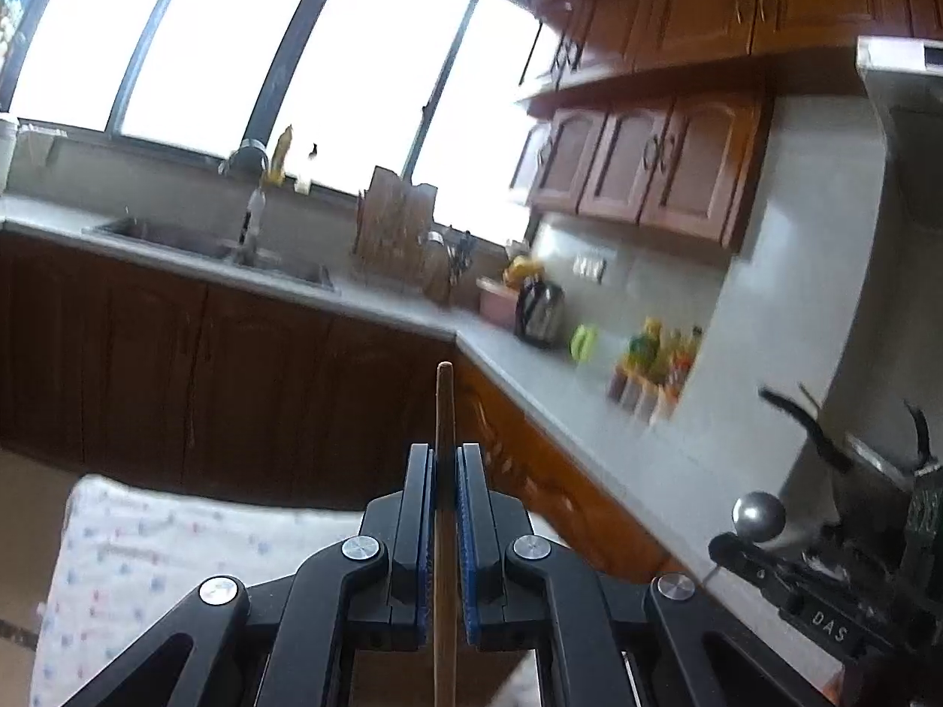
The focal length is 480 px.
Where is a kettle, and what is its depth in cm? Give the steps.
Location: (540, 298)
Endpoints: (516, 308), (561, 316)
Apparent size = √((561 - 516)² + (316 - 308)²) = 46 px
Actual size ≈ 15.1 cm
Distance from the camera = focal length × actual size / apparent size = 480 × 15.1 / 46 = 157.6 cm
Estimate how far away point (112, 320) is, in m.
1.02
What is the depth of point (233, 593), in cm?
6.1
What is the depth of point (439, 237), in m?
1.65
